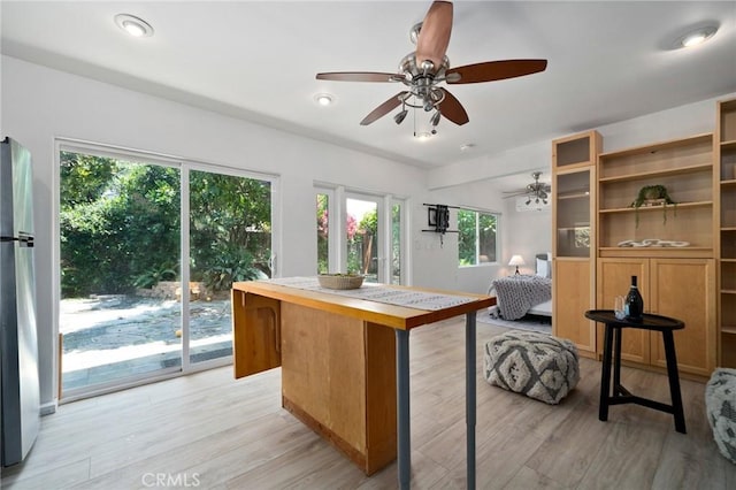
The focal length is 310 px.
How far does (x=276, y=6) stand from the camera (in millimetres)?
1724

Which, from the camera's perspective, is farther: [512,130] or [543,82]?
[512,130]

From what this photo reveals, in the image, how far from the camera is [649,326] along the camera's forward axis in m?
1.91

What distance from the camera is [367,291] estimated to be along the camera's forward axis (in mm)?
1711

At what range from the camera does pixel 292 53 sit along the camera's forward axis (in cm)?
212

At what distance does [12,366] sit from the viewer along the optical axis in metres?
1.67

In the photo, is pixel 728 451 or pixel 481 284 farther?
pixel 481 284

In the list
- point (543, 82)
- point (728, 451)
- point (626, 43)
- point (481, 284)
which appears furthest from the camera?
point (481, 284)

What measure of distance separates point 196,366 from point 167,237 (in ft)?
4.08

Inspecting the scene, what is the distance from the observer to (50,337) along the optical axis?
89.2 inches

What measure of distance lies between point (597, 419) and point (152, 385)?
11.2 feet

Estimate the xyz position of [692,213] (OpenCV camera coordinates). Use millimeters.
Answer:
(3062, -298, 2953)

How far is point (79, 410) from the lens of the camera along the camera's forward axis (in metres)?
2.27

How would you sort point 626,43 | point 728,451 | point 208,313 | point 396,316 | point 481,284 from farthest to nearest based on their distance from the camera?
point 481,284 → point 208,313 → point 626,43 → point 728,451 → point 396,316

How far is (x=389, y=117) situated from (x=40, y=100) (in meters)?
2.73

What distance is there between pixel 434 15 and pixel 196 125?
97.2 inches

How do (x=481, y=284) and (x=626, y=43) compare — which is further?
(x=481, y=284)

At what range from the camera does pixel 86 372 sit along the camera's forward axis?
255 centimetres

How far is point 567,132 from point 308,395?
3791mm

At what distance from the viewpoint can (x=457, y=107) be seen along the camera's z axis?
6.77 ft

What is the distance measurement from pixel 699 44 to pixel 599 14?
0.89m

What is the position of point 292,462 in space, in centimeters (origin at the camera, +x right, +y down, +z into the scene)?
(-41, 118, 170)

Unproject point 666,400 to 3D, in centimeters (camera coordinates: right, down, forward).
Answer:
(222, 116, 233)
